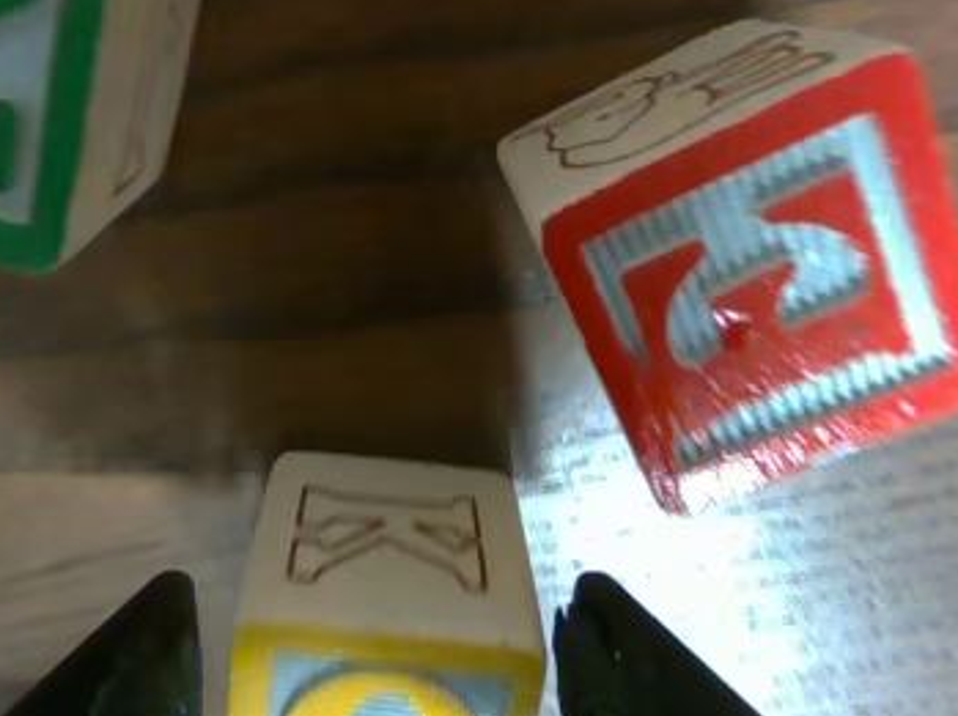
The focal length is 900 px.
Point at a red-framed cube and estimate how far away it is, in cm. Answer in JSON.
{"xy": [734, 185], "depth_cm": 6.5}
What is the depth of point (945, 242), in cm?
6.6
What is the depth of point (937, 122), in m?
0.092
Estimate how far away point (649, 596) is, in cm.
11.5
